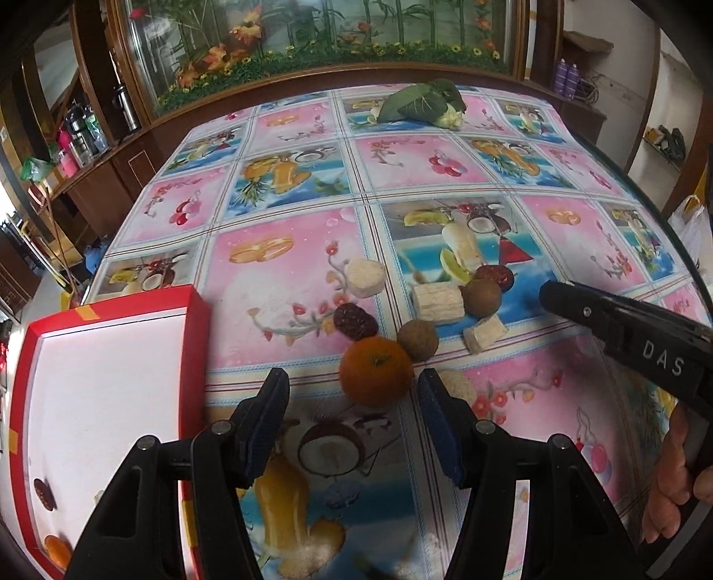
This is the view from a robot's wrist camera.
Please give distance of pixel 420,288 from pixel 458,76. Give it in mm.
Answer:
1267 millimetres.
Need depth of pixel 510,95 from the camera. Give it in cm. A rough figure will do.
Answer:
37 centimetres.
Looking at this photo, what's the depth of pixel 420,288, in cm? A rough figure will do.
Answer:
15 centimetres.
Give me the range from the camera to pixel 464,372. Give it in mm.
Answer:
141 millimetres.
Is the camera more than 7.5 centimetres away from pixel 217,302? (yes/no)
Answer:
Yes.
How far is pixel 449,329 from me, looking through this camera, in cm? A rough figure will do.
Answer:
16 centimetres.
